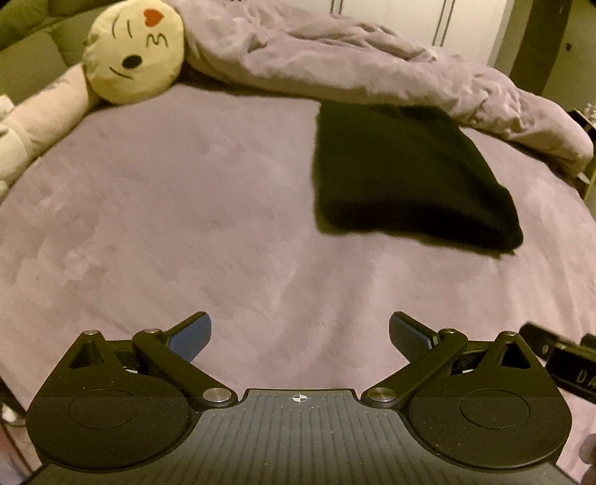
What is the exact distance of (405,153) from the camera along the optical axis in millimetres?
343

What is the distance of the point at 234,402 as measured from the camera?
0.061 metres

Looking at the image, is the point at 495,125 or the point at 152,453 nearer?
the point at 152,453

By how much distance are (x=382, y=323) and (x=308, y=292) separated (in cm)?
7.6

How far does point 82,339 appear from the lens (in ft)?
0.240

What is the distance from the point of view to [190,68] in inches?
22.35

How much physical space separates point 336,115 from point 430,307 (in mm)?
337

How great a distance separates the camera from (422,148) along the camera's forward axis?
1.157ft

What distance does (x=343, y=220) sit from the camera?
12.16 inches

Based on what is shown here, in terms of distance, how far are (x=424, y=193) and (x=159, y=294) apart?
0.304 meters

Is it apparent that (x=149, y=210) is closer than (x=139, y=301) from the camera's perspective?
No

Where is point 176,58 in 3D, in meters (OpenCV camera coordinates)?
(-0.300, -0.459, 0.516)

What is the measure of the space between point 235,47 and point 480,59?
2109 millimetres

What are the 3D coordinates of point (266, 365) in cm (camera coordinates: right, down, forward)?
(-2.7, 9.6, 21.3)

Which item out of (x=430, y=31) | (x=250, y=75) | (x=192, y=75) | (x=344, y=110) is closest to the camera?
(x=344, y=110)

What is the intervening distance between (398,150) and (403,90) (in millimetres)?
310

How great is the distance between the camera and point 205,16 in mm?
485

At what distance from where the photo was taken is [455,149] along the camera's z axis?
0.364 metres

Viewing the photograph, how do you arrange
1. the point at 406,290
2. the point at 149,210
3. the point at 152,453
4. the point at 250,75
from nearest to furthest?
1. the point at 152,453
2. the point at 406,290
3. the point at 149,210
4. the point at 250,75

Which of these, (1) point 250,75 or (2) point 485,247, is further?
(1) point 250,75

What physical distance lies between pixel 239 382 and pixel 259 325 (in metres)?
0.054

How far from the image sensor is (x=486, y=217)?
11.57 inches

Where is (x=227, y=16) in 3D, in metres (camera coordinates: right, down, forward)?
(-0.176, -0.566, 0.496)
